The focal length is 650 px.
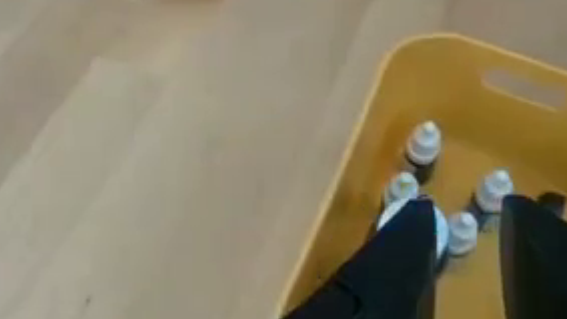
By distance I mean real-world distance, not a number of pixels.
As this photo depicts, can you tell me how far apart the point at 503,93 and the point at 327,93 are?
0.112m

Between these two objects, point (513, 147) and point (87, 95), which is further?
point (87, 95)

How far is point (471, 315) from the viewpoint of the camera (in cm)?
32.7

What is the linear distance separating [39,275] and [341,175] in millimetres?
165

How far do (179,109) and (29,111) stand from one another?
0.082 meters

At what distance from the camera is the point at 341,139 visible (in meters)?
0.382

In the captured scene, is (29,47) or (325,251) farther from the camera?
(29,47)

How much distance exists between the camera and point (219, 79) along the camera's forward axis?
404 mm

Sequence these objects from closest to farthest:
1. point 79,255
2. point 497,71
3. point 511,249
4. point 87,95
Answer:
point 511,249 < point 497,71 < point 79,255 < point 87,95

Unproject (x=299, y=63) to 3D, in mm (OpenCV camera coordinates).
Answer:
(11, -61, 410)

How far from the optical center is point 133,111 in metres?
0.392

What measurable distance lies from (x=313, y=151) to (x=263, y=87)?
0.054 m

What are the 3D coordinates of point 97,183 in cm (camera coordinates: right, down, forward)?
(-9.7, 1.2, 36.9)

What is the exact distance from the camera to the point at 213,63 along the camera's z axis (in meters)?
0.410

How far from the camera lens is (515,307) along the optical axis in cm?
7.9

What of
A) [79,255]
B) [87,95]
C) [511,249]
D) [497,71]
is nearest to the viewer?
[511,249]

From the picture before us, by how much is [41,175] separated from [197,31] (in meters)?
0.127

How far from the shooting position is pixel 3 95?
1.303 feet

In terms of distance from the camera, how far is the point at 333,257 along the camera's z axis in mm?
311

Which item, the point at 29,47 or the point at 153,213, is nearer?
the point at 153,213

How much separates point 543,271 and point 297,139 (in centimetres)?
31.1

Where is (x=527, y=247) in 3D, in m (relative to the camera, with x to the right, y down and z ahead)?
(0.033, 0.012, 0.084)

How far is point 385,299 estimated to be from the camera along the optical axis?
0.069m
